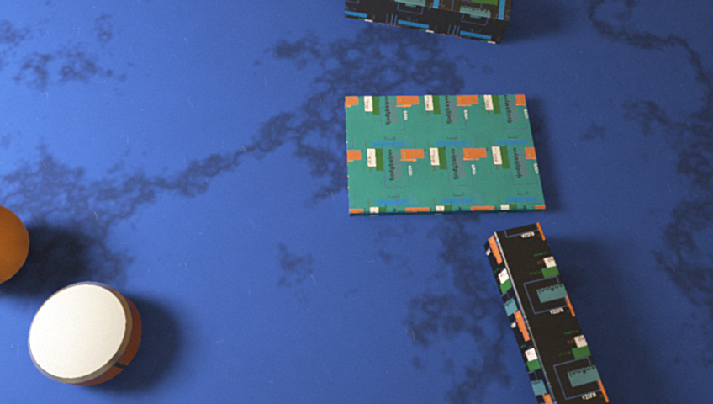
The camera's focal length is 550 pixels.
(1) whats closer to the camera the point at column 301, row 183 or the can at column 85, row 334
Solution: can at column 85, row 334
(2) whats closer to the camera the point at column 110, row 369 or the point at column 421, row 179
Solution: point at column 110, row 369
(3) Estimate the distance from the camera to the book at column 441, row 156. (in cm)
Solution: 56.4
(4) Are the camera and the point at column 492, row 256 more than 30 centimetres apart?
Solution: yes
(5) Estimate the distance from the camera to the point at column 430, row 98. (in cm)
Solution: 59.0
